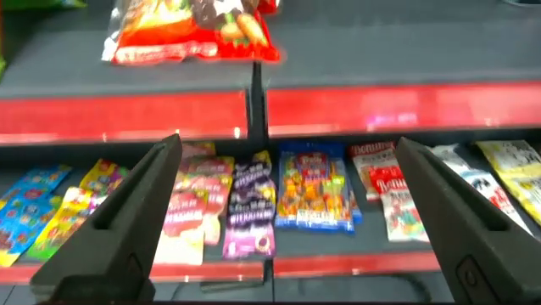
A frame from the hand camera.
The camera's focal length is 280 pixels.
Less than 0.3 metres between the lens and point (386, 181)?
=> no
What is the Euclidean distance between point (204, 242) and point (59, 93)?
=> Close to 0.397 metres.
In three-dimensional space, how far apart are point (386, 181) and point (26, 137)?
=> Approximately 0.607 metres.
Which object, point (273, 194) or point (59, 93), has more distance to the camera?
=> Point (273, 194) is the farther one.
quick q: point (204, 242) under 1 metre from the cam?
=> yes
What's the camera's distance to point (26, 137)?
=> Approximately 0.266 metres.
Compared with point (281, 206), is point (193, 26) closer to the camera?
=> yes
